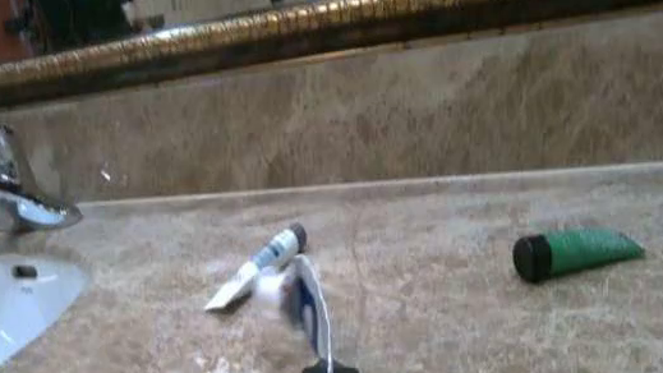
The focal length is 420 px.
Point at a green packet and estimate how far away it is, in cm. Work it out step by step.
Location: (572, 253)
Endpoints: (513, 263), (628, 236)
Span in the image = √((628 − 513)² + (263 − 236)²) = 118 px
Real span ≈ 9.3 cm
Depth = focal length × real span / span in the image = 420 × 9.3 / 118 = 33.1 cm
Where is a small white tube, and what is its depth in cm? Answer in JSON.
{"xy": [258, 266], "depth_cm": 37.5}
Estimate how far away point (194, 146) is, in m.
0.602
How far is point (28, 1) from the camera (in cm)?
141.5
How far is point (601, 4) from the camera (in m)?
0.440
